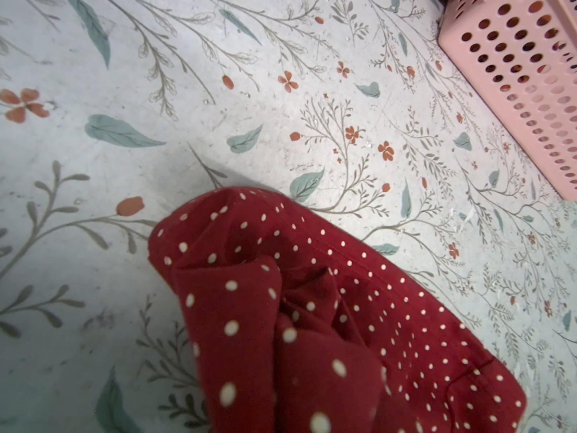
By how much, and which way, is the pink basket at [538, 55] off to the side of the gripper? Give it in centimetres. Best guess: 24 centimetres right.
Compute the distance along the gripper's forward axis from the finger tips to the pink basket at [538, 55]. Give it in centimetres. 21 centimetres ahead.
